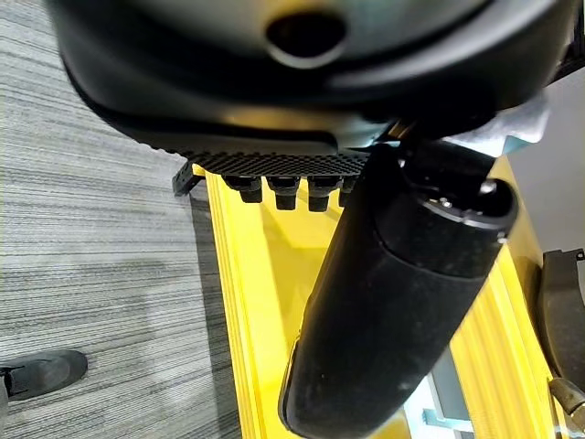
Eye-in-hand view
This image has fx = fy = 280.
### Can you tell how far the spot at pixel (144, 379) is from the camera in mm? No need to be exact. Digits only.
524

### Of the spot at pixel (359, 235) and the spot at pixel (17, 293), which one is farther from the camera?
spot at pixel (17, 293)

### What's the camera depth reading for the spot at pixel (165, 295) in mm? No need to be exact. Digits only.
586

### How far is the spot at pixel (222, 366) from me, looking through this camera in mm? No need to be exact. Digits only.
618

